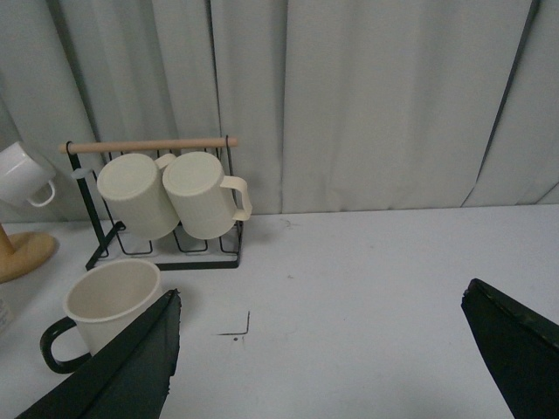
My fingers vs the cup at <117, 290>: how far apart, left to right? Use millimeters. Use a full sentence.
Seen from the wrist camera, the cup at <117, 290> is offset from the fingertips by 200 mm left.
How far are the fingers' ends from the white mug at <196, 183>? Use millimeters. Use a full sentence.
The distance separating the white mug at <196, 183> from the fingertips is 344 mm.
how far forward must the claw go to be level with the cup at <117, 290>
Use millimeters. Use a full sentence.
Only counting the approach direction, the cup at <117, 290> is forward of the fingertip plane by 231 mm.
